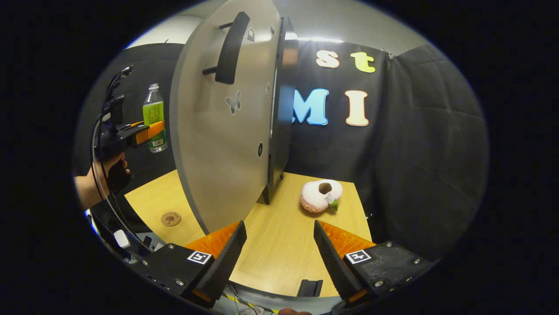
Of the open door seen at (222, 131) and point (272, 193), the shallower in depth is the open door seen at (222, 131).
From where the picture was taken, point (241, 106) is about 22.1 cm away.
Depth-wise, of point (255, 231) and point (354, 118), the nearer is point (255, 231).
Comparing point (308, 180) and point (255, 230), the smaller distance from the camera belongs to point (255, 230).
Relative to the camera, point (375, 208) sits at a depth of 71.4 cm.
